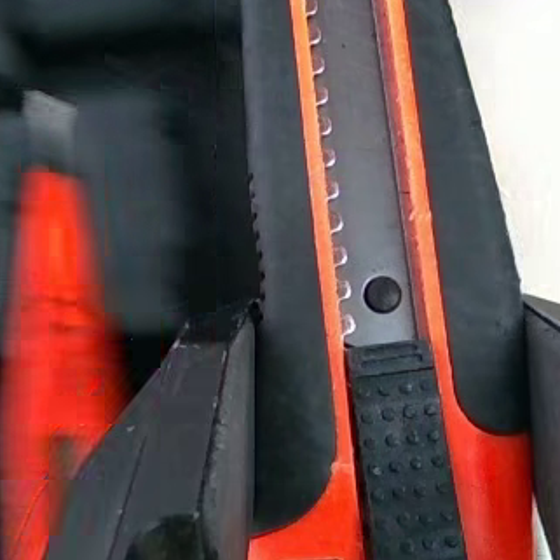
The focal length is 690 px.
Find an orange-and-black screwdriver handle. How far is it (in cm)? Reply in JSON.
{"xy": [384, 405], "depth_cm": 9.0}
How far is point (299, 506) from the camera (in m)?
0.087
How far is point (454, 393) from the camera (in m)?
0.091
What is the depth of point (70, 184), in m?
0.126
